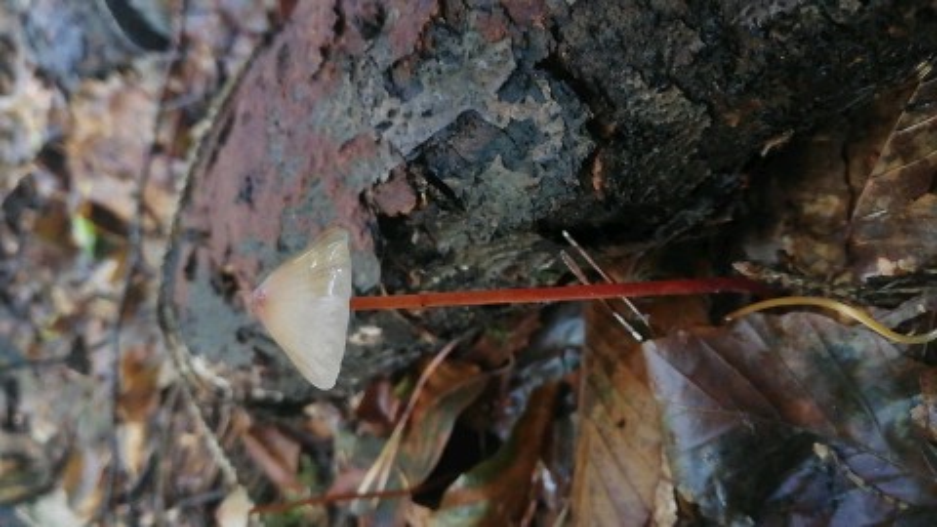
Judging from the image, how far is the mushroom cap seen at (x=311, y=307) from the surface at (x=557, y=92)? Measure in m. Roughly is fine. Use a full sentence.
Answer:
From the mushroom cap seen at (x=311, y=307) to the surface at (x=557, y=92) it is 0.03 metres.
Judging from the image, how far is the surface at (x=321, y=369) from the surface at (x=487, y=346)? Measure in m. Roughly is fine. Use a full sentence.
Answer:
From the surface at (x=321, y=369) to the surface at (x=487, y=346) it is 0.05 metres.
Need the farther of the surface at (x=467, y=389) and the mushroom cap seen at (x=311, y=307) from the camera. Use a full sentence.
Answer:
Between the mushroom cap seen at (x=311, y=307) and the surface at (x=467, y=389), the one that lies farther from the camera is the surface at (x=467, y=389).
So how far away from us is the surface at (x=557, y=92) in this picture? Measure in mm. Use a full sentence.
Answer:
The surface at (x=557, y=92) is at a depth of 139 millimetres.
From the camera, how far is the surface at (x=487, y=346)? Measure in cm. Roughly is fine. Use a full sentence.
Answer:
Measured from the camera, the surface at (x=487, y=346) is 18 centimetres away.
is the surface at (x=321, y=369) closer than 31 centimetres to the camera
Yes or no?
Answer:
yes
